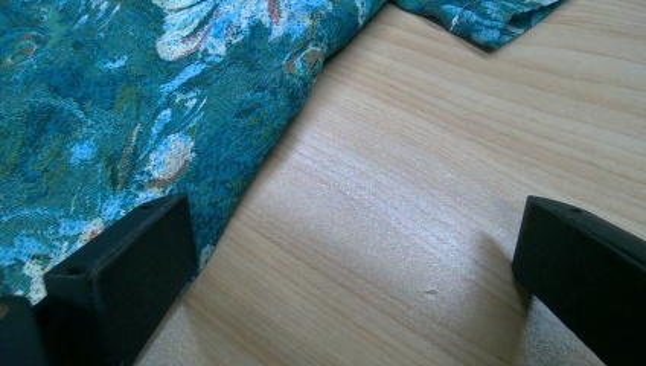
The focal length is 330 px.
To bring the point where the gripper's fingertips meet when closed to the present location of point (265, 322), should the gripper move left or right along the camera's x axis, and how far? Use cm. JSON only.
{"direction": "left", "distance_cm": 2.4}

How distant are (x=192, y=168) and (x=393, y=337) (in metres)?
0.079

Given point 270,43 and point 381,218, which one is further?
point 270,43

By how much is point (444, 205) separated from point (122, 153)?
10.9cm

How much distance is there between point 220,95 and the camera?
0.119m

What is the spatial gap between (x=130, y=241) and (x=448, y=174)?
0.093 meters

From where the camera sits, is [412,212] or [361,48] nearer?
[412,212]

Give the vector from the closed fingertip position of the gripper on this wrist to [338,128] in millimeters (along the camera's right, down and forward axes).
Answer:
(-3, -26, 7)

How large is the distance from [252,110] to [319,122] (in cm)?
2.4

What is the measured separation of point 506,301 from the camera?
92mm

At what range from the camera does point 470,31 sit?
5.30 inches

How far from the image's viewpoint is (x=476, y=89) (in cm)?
12.7

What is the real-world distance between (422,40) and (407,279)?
0.329 ft

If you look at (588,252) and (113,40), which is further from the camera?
(113,40)

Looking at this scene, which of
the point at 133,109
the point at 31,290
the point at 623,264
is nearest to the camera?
the point at 623,264

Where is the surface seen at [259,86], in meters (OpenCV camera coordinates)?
(-0.022, -0.034, 0.117)

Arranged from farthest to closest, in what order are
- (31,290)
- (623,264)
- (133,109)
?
(133,109) → (31,290) → (623,264)

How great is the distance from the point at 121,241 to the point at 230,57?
88mm

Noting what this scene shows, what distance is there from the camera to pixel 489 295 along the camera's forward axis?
92 millimetres

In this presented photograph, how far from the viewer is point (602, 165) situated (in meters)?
0.111

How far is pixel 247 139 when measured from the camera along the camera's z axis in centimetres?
11.1

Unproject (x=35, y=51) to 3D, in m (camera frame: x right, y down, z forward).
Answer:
(-0.115, -0.053, 0.132)

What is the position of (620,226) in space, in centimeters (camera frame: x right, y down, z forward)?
(9.2, 1.3, 10.1)

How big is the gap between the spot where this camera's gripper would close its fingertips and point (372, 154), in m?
0.018

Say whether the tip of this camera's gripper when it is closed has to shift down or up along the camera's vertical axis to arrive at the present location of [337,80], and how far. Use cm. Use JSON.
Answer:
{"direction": "up", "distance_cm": 4.7}

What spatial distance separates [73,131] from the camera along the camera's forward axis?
116 mm

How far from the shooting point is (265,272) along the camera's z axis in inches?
3.78
